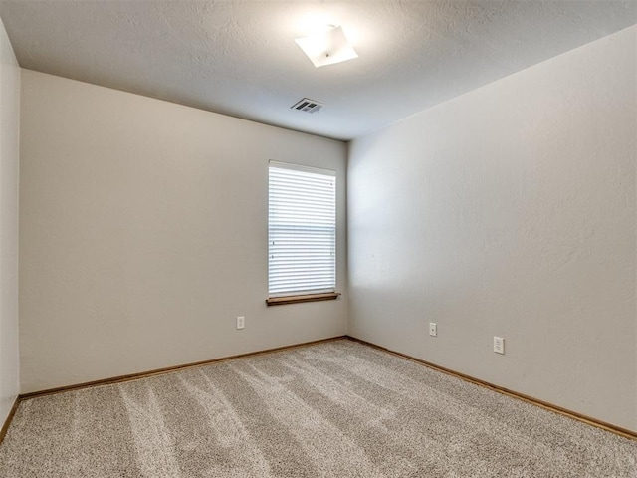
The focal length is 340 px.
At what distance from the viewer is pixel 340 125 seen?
3.60 meters

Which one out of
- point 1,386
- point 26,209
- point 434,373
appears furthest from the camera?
point 434,373

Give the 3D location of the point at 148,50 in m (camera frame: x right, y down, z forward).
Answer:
(-1.11, -1.24, 2.21)

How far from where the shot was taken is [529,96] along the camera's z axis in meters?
2.44

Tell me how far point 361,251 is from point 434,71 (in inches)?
80.1

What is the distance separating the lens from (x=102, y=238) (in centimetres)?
271

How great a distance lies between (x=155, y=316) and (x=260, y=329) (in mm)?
1020

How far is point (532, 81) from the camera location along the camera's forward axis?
95.1 inches

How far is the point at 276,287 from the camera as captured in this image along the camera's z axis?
3625mm

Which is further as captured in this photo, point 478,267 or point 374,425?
point 478,267

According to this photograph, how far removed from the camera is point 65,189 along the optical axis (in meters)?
2.58

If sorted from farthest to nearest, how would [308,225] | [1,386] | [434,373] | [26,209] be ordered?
[308,225], [434,373], [26,209], [1,386]

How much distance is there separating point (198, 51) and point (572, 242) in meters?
2.76

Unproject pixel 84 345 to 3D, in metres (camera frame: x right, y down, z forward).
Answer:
(-1.83, 0.83, 2.63)

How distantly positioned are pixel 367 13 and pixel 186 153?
1.98 metres

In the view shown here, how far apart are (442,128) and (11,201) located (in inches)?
132

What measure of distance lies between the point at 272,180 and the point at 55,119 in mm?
1855

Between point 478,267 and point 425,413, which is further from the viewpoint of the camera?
point 478,267

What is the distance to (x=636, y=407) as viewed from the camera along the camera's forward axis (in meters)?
1.94

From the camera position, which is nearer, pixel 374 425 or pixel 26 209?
pixel 374 425

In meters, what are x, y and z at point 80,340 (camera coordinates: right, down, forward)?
(-1.85, 0.78, 2.62)

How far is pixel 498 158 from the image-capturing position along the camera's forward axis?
263 centimetres

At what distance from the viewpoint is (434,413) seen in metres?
2.22
